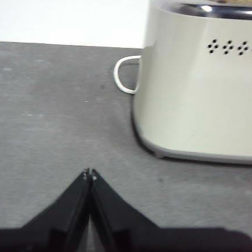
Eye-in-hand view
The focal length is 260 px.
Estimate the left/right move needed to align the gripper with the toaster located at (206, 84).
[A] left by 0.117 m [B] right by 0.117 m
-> B
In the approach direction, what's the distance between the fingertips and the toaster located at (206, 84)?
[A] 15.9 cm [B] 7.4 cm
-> A
